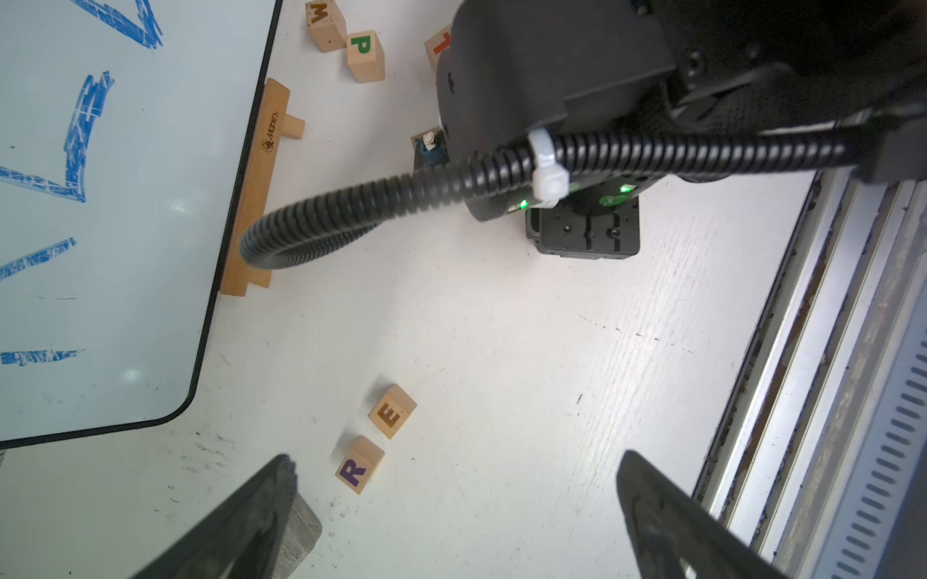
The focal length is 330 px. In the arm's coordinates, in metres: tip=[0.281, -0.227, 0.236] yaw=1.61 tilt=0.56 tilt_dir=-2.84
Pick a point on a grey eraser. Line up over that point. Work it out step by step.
Grey eraser: at (301, 531)
Where the gripper would land: (495, 357)
Error right in the image ≈ -0.185 m
Error up in the image ≈ -0.153 m
Image right, in the arm's axes = (cos(yaw), sin(yaw)) = (cos(1.61), sin(1.61)) = (-0.039, 0.999)
Image up, in the arm's axes = (-sin(yaw), cos(yaw)) = (-0.999, -0.039)
Move = error right * image right + error up * image up = -0.185 * (-0.039, 0.999) + (-0.153) * (-0.999, -0.039) = (0.160, -0.179) m
Target = tip + move = (0.281, -0.227) + (0.160, -0.179) = (0.441, -0.406) m
Distance to move = sqrt(0.160^2 + (-0.179)^2) = 0.240 m
Already lined up (within 0.02 m)? 0.240 >= 0.02, so no
